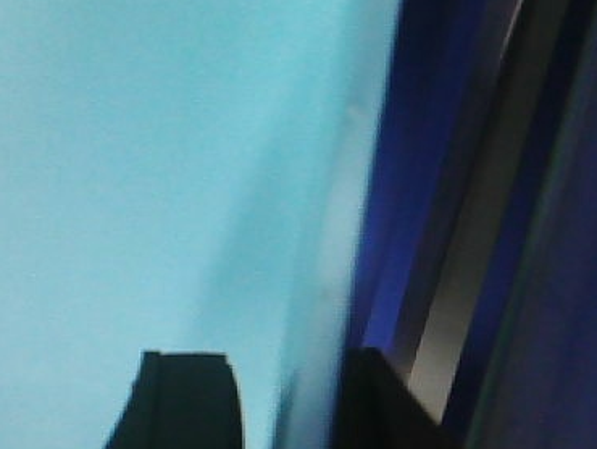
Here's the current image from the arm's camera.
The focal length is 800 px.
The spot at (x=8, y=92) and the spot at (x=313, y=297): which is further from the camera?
The spot at (x=8, y=92)

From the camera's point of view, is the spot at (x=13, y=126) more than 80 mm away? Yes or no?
Yes

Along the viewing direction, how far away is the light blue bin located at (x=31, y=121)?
192 mm

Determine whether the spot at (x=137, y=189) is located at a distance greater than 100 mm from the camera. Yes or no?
Yes

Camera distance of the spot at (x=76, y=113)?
192 mm

